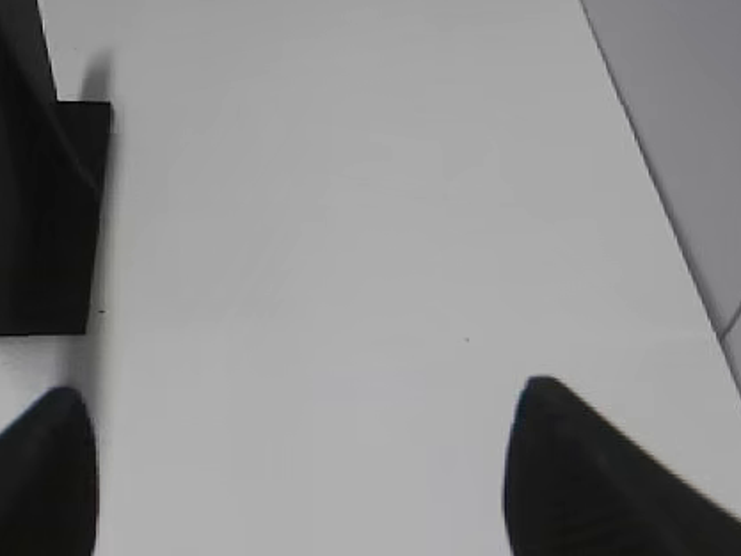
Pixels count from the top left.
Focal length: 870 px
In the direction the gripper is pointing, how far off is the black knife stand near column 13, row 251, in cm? 26
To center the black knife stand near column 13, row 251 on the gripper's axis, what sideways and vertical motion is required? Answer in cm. left 13 and down 8
